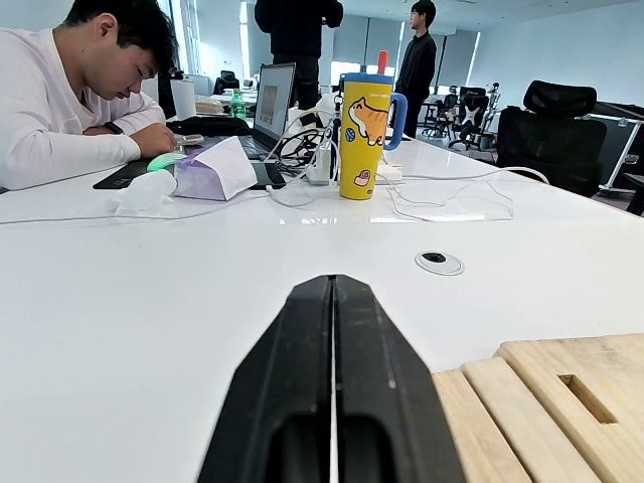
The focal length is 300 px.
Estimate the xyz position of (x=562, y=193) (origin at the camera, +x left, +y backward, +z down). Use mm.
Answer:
(-553, -722, -166)

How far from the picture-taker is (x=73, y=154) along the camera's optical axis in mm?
586

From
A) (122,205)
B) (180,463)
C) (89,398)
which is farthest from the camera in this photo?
(122,205)

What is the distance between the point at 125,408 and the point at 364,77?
53.4 cm

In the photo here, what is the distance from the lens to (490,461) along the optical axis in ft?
0.50

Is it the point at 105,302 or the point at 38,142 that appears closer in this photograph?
the point at 105,302

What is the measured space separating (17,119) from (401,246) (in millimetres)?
691

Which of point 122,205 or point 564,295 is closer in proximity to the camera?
point 564,295

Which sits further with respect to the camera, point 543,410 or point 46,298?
point 46,298

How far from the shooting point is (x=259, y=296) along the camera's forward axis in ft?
0.98

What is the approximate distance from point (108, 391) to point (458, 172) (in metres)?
0.91

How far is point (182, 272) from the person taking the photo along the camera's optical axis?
0.33 m

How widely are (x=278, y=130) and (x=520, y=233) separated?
70.3 cm

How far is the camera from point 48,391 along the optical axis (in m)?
0.20

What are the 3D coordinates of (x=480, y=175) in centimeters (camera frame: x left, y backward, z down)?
(-41.7, -83.9, -24.2)

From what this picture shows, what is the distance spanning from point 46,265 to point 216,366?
10.02 inches

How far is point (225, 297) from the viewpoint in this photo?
0.964ft

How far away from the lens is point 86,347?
0.23m

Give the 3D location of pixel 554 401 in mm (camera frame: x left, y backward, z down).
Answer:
(-135, -181, 82)

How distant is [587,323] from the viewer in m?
0.29

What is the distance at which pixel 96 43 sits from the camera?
722mm

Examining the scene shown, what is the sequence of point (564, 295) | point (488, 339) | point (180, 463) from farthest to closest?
point (564, 295)
point (488, 339)
point (180, 463)

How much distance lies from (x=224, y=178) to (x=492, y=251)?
44.0 centimetres
